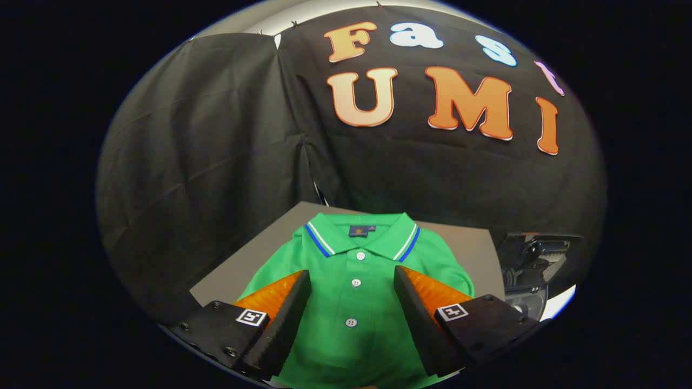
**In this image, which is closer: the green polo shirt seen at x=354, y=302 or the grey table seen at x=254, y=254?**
The green polo shirt

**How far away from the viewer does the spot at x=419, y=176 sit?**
81.1 cm

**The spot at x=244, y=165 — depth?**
72.8 cm

